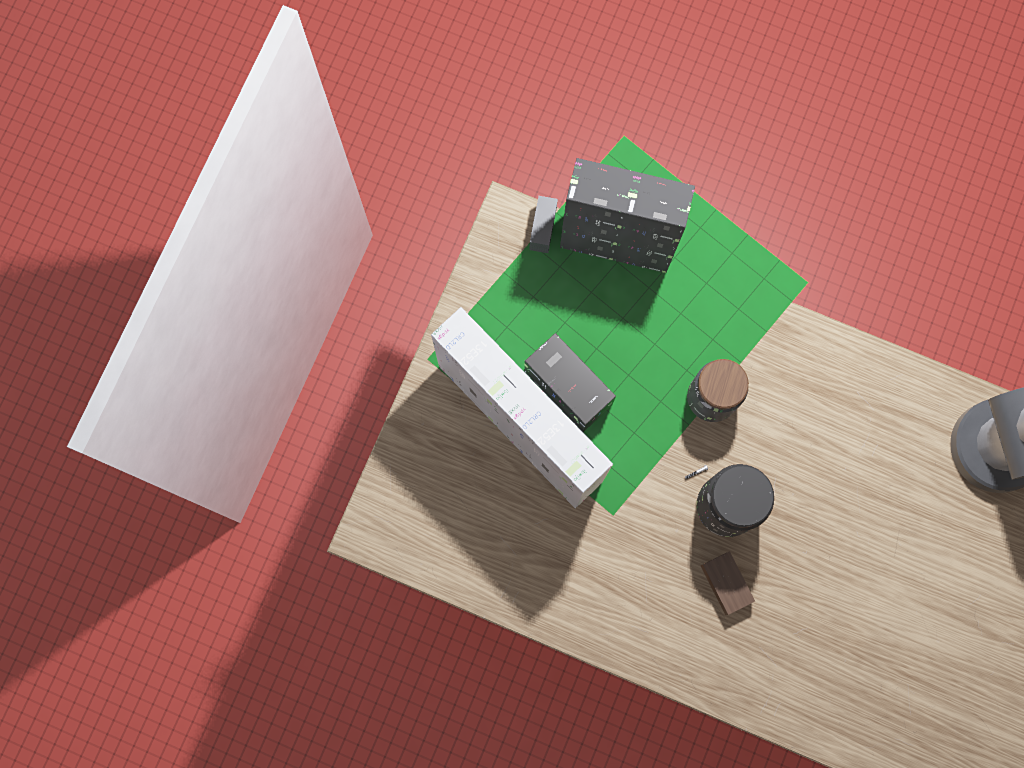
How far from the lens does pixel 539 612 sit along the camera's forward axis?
1.911 metres

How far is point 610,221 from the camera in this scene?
1833mm

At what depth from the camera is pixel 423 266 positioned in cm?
268.1

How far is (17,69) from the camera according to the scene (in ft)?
9.043

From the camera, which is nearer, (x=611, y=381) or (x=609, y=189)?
(x=609, y=189)

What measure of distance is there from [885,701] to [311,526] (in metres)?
1.149

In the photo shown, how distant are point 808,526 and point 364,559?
630 millimetres

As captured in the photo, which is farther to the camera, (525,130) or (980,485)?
(525,130)

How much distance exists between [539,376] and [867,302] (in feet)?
3.361

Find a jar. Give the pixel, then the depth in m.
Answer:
(718, 390), 1.858 m

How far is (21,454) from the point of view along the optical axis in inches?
102.78

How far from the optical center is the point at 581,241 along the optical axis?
1952mm

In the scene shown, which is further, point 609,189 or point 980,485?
point 980,485

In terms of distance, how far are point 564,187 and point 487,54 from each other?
321mm

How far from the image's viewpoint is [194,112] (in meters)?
2.740

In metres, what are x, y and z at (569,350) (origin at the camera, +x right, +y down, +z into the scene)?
(0.080, -0.047, 1.902)

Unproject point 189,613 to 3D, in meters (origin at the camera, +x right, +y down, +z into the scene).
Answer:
(-0.604, 0.430, 2.555)

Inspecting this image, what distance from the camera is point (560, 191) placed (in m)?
2.710
